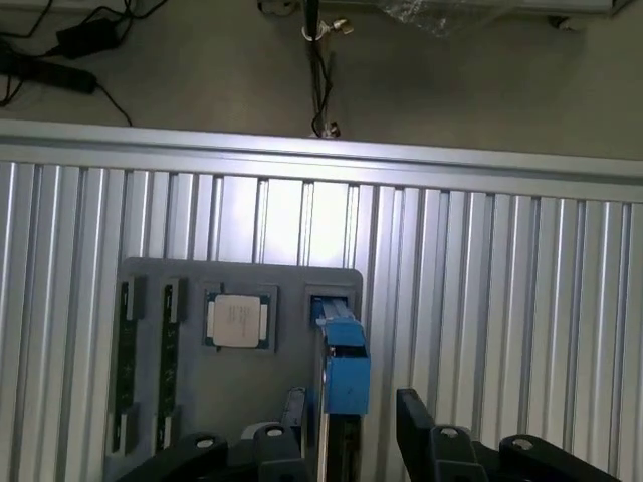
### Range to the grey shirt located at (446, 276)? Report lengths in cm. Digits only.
can't see any grey shirt

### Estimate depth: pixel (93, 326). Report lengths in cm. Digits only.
34

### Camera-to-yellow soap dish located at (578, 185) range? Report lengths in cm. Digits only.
not in frame

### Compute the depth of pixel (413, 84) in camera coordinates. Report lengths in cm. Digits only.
121

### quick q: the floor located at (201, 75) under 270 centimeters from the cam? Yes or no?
yes

